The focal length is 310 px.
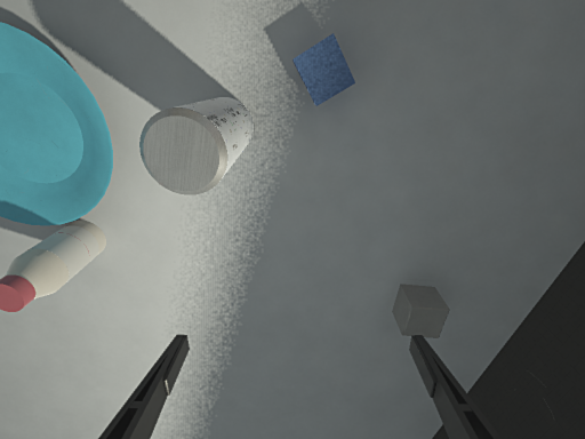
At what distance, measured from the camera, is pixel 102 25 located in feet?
0.89

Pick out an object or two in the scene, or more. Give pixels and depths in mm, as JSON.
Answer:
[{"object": "block", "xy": [323, 70], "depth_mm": 251}, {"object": "plate", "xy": [48, 136], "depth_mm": 306}, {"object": "bottle", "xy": [50, 264], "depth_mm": 283}, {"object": "can", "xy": [195, 143], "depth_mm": 179}]

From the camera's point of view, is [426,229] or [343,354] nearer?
[426,229]

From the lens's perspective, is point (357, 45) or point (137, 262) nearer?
point (357, 45)

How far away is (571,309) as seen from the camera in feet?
1.42

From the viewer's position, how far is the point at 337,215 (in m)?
0.34

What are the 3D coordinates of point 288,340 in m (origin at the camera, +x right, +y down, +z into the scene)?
(-0.005, 0.166, 0.421)

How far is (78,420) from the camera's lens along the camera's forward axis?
0.50 m

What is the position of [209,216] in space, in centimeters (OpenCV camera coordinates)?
(-9.3, -0.3, 34.5)

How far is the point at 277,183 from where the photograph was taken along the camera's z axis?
0.33 metres

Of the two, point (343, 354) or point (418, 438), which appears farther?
point (418, 438)

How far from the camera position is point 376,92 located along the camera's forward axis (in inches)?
11.42

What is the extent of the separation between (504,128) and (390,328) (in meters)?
0.27

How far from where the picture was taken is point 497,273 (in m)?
0.37

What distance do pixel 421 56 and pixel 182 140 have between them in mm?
230

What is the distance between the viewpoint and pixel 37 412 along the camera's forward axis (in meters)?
0.49

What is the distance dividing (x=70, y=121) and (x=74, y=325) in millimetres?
275

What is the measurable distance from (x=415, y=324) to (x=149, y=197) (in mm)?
331
